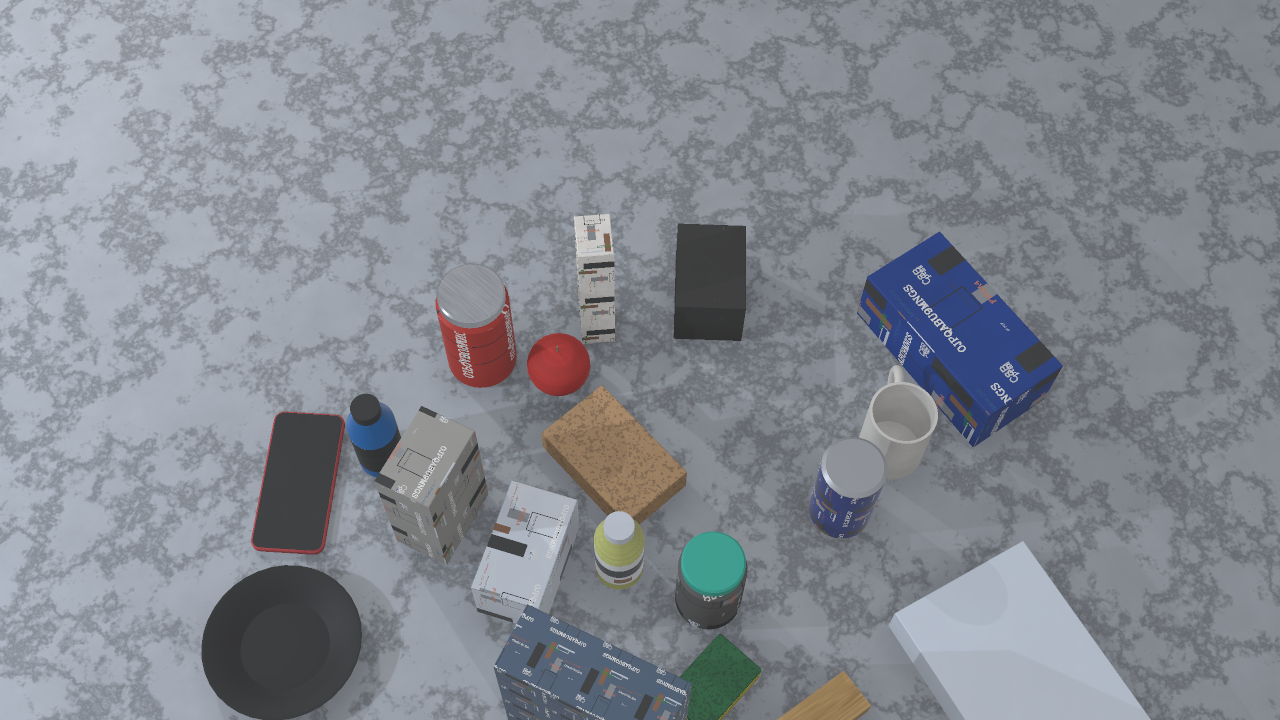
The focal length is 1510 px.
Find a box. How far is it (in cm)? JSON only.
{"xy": [595, 277], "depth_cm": 156.0}
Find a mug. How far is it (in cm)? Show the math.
Position in the image: (901, 422)
Edge pixels: (868, 411), (929, 438)
Size in pixels = √((929 − 868)² + (438 − 411)²) = 67 px
True size ≈ 7.0 cm
Depth = focal length × true size ÷ size in pixels = 1510 × 7.0 ÷ 67 = 157.8 cm
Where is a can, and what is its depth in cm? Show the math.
Position in the image: (847, 487)
Edge pixels: (817, 475), (877, 499)
Size in pixels = √((877 − 817)² + (499 − 475)²) = 65 px
True size ≈ 6.4 cm
Depth = focal length × true size ÷ size in pixels = 1510 × 6.4 ÷ 65 = 148.7 cm
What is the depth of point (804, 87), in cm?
185.5
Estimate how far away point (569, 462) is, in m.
1.582
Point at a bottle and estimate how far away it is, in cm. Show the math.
Position in the image: (619, 551)
Edge pixels: (594, 550), (643, 550)
Size in pixels = 643 − 594 = 49 px
True size ≈ 4.8 cm
Depth = focal length × true size ÷ size in pixels = 1510 × 4.8 ÷ 49 = 147.9 cm
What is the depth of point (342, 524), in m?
1.589
